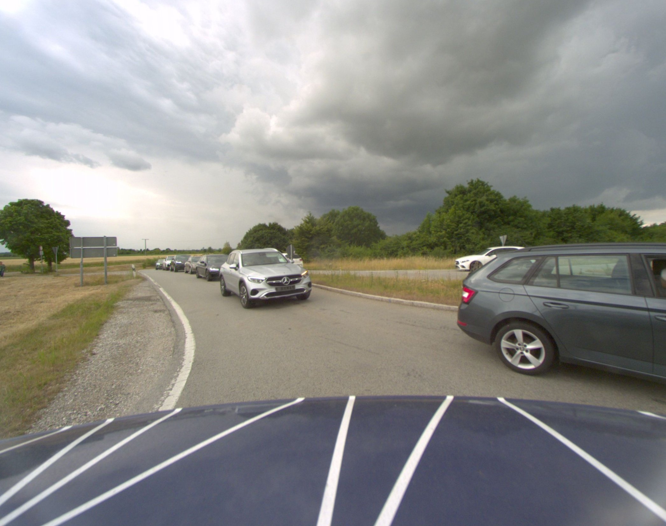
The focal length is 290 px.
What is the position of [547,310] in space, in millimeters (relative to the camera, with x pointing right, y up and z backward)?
(2245, -495, -2868)

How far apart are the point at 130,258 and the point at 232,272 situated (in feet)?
250

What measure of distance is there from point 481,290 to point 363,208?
3926 centimetres

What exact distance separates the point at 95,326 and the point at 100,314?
6.03ft

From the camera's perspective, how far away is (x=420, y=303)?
284 inches

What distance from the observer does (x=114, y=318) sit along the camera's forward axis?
336 inches

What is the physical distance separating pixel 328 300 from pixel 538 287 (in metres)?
6.75

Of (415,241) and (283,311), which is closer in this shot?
(283,311)

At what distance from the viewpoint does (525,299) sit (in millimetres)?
3162

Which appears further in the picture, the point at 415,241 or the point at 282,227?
the point at 282,227

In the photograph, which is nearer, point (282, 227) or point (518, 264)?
point (518, 264)

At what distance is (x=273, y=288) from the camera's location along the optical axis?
7.66 m

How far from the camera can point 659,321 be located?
233 cm

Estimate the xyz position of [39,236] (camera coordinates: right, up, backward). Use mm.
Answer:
(-31348, 2904, -33445)

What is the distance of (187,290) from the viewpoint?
13737 mm

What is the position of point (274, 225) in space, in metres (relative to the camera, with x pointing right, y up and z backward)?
(-11.78, 7.81, -60.72)

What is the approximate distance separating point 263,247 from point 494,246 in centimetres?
3531

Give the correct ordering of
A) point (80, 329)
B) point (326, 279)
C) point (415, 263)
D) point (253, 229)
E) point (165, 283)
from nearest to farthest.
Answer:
point (80, 329) < point (326, 279) < point (165, 283) < point (415, 263) < point (253, 229)

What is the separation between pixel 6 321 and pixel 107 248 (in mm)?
10828

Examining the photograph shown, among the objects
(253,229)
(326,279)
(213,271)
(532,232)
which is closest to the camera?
(326,279)

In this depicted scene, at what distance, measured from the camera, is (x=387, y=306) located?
7.62m

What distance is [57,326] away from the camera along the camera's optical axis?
8.04 m

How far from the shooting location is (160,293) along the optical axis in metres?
13.1
